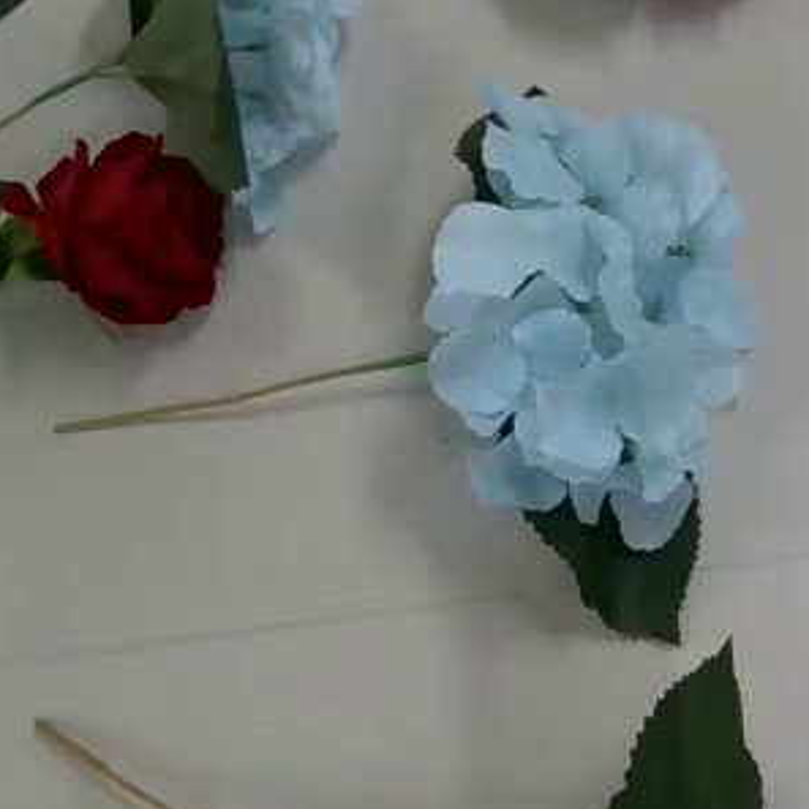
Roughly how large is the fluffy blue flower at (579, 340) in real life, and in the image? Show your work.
Actual size: about 13.7 cm
Edge pixels: (529, 507), (648, 113)
Size in the image = sqrt((648 - 529)^2 + (507 - 113)^2) = 412 px
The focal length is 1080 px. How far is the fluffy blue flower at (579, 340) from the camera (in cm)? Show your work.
Depth = focal length * actual size / size in the image = 1080 * 13.7 / 412 = 35.9 cm
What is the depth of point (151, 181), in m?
0.42
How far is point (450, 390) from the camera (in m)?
0.37
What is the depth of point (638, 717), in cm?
38.3
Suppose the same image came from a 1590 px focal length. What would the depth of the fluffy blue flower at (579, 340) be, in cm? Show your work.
Depth = focal length * actual size / size in the image = 1590 * 13.7 / 412 = 52.9 cm
